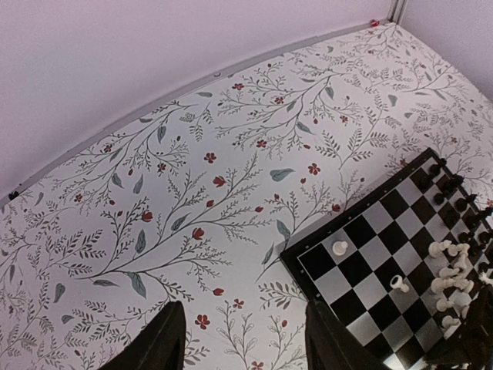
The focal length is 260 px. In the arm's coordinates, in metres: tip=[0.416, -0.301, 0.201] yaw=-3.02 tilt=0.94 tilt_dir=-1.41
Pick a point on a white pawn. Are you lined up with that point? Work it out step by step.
White pawn: pixel (444, 304)
Where the gripper would land if lowered straight down: (253, 312)
Gap right in the image ≈ 0.224 m
Gap up in the image ≈ -0.019 m (as if seen from straight overhead; perspective puts the point's pixel above the landing spot)
Image right, in the arm's axes = (cos(yaw), sin(yaw)) = (cos(-3.02), sin(-3.02)) = (-0.993, -0.121)
Image up, in the arm's axes = (-sin(yaw), cos(yaw)) = (0.121, -0.993)
Move = gap right × image right + gap up × image up = 0.224 × (-0.993, -0.121) + (-0.019) × (0.121, -0.993) = (-0.225, -0.008) m
Goal = tip + move = (0.416, -0.301) + (-0.225, -0.008) = (0.191, -0.309) m
Distance to move = √((-0.225)² + (-0.008)²) = 0.225 m
Lined up (within 0.02 m)? 0.225 ≥ 0.02, so no
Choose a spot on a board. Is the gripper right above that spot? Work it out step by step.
Board: pixel (389, 229)
Where the gripper would land if lowered straight down: (253, 312)
Gap right in the image ≈ 0.165 m
Gap up in the image ≈ 0.084 m
Image right, in the arm's axes = (cos(yaw), sin(yaw)) = (cos(-3.02), sin(-3.02)) = (-0.993, -0.121)
Image up, in the arm's axes = (-sin(yaw), cos(yaw)) = (0.121, -0.993)
Move = gap right × image right + gap up × image up = 0.165 × (-0.993, -0.121) + 0.084 × (0.121, -0.993) = (-0.154, -0.103) m
Goal = tip + move = (0.416, -0.301) + (-0.154, -0.103) = (0.262, -0.404) m
Distance to move = √((-0.154)² + (-0.103)²) = 0.185 m
Lined up (within 0.02 m)? 0.185 ≥ 0.02, so no
